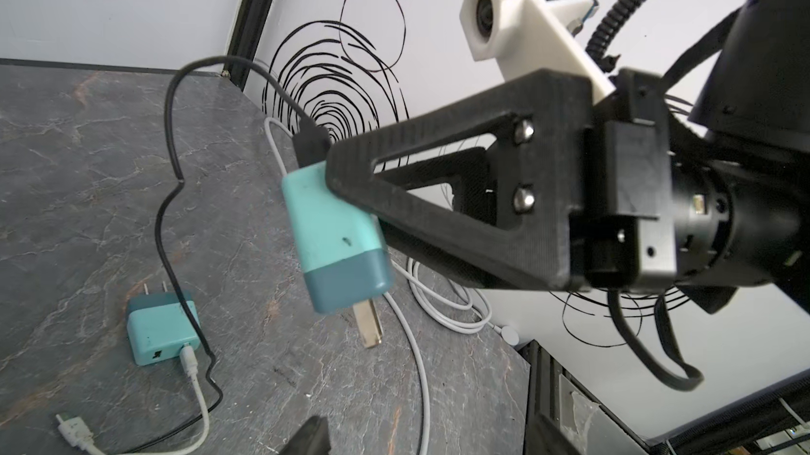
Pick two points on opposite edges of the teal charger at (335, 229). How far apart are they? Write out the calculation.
Physical size ≈ 4.5 cm
Opposite edges: (315, 163), (357, 302)
Size in the image = √((357 - 315)² + (302 - 163)²) = 145 px
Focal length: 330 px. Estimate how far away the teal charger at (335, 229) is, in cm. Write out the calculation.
Depth = focal length · physical size / size in the image = 330 · 4.5 / 145 = 10.2 cm
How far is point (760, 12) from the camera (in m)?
0.12
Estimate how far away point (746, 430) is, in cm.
50.5
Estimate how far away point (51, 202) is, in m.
0.28
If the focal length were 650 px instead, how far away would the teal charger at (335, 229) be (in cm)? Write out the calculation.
Depth = focal length · physical size / size in the image = 650 · 4.5 / 145 = 20.2 cm
